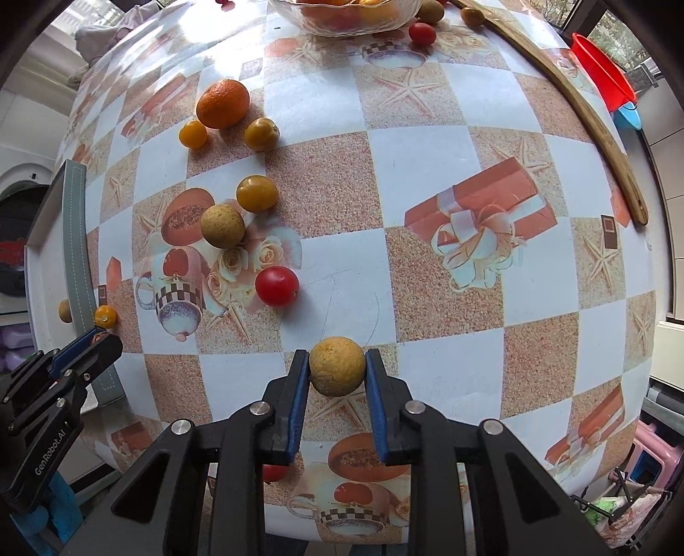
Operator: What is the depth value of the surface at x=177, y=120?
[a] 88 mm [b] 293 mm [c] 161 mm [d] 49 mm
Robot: c
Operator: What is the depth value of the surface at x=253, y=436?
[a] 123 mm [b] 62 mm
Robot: b
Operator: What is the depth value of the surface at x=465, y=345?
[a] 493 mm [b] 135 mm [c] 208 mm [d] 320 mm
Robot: b
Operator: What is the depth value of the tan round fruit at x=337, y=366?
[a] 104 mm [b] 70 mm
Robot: a
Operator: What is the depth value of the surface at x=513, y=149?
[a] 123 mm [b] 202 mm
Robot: a
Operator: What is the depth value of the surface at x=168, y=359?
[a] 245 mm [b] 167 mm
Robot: b
